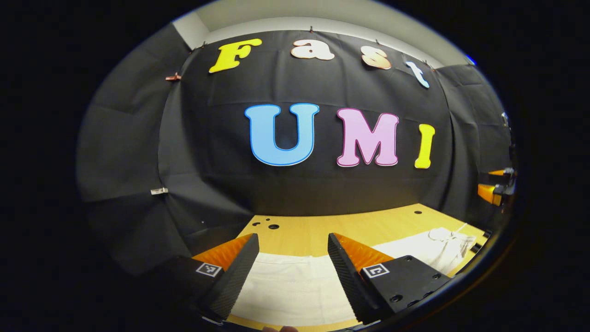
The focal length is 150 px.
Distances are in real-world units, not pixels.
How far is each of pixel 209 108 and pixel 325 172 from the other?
71.9 cm

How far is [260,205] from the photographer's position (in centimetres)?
78.9

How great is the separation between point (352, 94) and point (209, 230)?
3.739ft

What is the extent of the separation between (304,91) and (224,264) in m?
0.74

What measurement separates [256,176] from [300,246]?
1.406 ft

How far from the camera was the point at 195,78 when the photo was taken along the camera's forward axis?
22.65 inches

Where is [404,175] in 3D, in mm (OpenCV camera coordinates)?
(656, 44, 707)

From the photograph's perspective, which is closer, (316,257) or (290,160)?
(316,257)

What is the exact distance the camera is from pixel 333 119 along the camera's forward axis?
2.128ft

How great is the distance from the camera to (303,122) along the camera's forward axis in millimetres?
646

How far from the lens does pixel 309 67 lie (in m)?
0.58

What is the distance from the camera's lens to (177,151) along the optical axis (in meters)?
0.64

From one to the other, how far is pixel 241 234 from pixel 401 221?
853 millimetres

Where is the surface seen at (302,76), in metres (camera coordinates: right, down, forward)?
(0.036, -0.514, 0.594)

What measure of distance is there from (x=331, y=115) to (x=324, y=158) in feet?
0.80

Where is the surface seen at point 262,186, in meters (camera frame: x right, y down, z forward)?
(-0.165, 0.107, 0.748)

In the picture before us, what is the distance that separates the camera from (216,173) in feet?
2.37

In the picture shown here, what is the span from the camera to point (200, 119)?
64.1 centimetres

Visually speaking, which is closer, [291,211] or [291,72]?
[291,72]

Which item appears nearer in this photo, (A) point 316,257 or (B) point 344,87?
(A) point 316,257

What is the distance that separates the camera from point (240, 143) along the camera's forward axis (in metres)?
0.68
